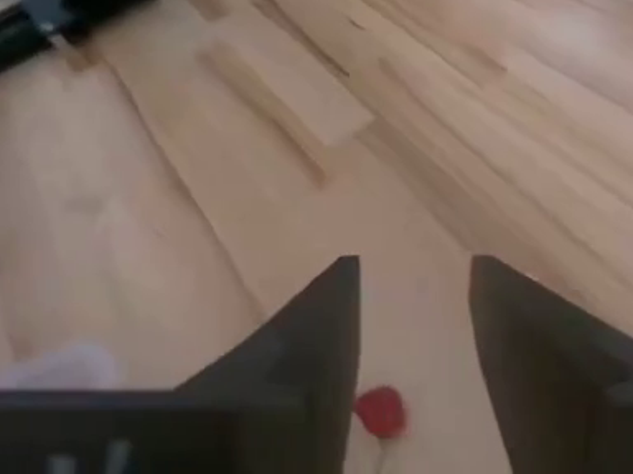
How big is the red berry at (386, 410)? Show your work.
Actual size ≈ 2.1 cm
Opposite edges: (364, 425), (401, 401)
Size in pixels = sqrt((401 - 364)^2 + (425 - 401)^2) = 44 px
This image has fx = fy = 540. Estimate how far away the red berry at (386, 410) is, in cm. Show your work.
Distance = focal length * actual size / size in pixels = 540 * 2.1 / 44 = 25.8 cm
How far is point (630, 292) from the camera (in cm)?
27.5
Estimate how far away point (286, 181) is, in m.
0.360
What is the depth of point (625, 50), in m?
0.376
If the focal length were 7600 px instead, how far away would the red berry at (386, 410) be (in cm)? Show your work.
Distance = focal length * actual size / size in pixels = 7600 * 2.1 / 44 = 362.7 cm
